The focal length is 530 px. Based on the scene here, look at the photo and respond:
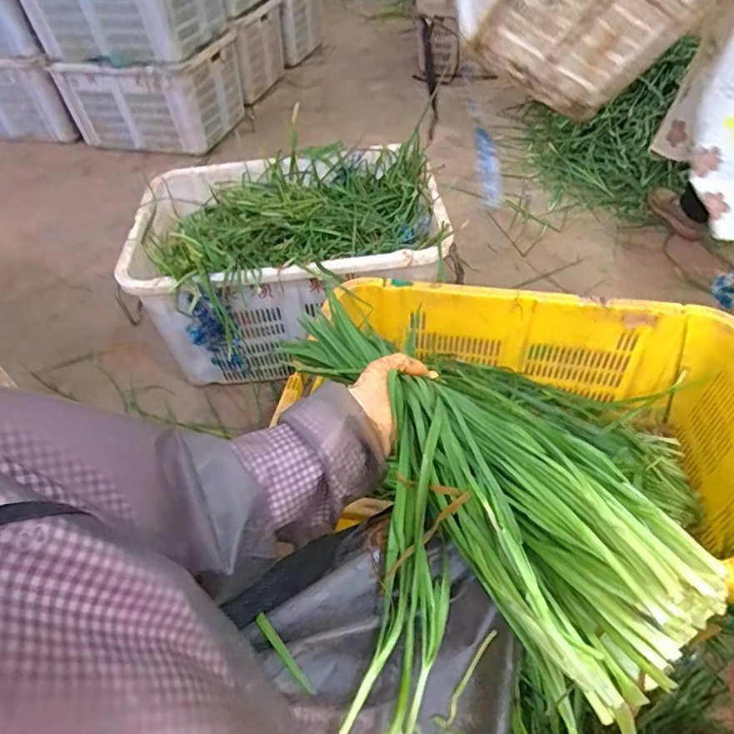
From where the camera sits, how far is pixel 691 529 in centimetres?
86.8

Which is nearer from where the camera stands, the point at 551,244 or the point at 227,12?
the point at 551,244

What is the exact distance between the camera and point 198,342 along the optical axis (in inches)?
45.41

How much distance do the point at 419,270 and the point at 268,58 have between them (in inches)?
74.80

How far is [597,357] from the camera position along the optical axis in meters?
1.01

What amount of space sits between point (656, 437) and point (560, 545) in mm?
726

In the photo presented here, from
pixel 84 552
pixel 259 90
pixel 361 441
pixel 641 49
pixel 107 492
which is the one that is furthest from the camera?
pixel 259 90

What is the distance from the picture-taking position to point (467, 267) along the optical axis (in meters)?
1.58

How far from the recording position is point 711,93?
44.30 inches

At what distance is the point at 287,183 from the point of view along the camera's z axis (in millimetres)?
1320

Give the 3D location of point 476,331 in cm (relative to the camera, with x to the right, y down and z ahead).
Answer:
(20.8, -6.8, 101.3)

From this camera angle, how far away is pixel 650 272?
5.051 ft

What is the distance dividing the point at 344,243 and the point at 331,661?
0.89 metres

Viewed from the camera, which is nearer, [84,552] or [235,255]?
[84,552]

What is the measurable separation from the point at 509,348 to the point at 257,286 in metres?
0.50

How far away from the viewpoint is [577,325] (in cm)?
95.6

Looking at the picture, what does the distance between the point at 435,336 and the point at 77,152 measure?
2.10 m

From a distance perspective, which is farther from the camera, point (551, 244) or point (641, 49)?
point (551, 244)

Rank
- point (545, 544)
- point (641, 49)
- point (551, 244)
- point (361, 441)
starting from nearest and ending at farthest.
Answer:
1. point (545, 544)
2. point (361, 441)
3. point (641, 49)
4. point (551, 244)

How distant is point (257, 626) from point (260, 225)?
858mm

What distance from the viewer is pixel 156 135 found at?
209.7 cm

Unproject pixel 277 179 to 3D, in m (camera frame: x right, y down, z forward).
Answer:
(-0.223, -0.464, 1.305)

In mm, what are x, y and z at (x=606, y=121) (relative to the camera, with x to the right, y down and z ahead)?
(853, -878, 1915)
